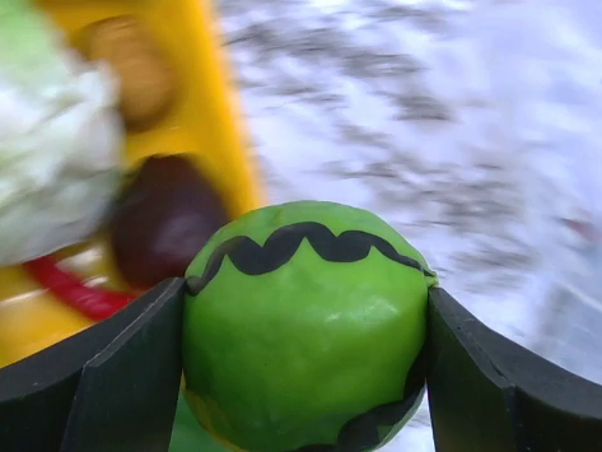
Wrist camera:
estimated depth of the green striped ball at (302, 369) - 11 centimetres
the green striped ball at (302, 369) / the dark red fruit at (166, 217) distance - 16 centimetres
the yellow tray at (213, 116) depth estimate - 29 centimetres
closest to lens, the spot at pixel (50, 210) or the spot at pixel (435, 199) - the spot at pixel (50, 210)
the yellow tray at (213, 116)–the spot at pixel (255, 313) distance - 20 centimetres
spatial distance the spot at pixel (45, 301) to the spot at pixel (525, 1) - 56 centimetres
